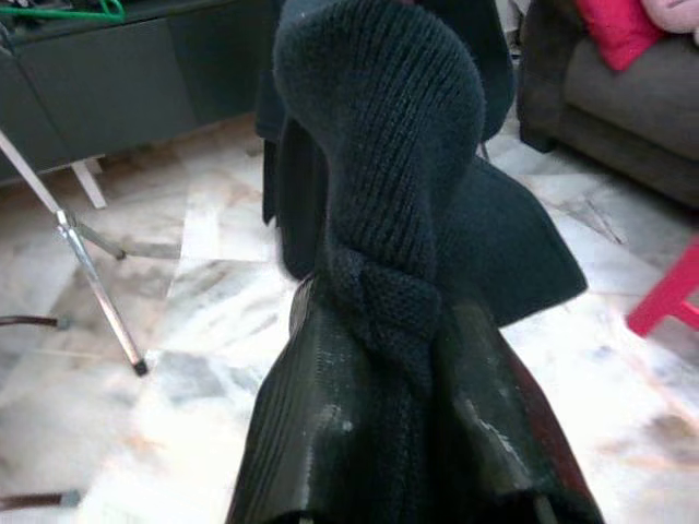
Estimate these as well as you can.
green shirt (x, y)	No green shirt in this image.
pixel of the black knitted garment	(x=377, y=195)
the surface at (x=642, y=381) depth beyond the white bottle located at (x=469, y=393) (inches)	Not in view.
